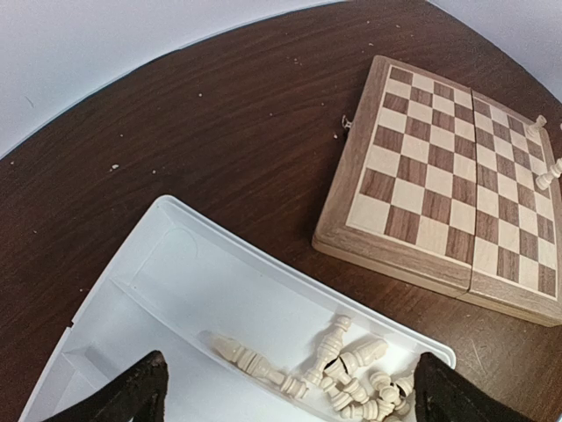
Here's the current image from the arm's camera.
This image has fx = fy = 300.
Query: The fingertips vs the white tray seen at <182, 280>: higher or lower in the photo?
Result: lower
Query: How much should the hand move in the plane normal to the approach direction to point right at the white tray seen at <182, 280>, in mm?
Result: left by 94 millimetres, down by 60 millimetres
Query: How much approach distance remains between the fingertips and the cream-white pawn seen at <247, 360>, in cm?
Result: 7.7 centimetres
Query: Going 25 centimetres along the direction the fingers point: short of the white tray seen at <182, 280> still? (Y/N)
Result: N
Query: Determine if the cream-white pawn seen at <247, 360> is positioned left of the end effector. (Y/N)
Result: Y
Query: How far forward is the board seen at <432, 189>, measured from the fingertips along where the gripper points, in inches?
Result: 7.3 inches
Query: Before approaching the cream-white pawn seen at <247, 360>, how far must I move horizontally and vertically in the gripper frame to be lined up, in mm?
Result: left by 33 millimetres, down by 90 millimetres
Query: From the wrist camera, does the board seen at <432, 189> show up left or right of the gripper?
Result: right
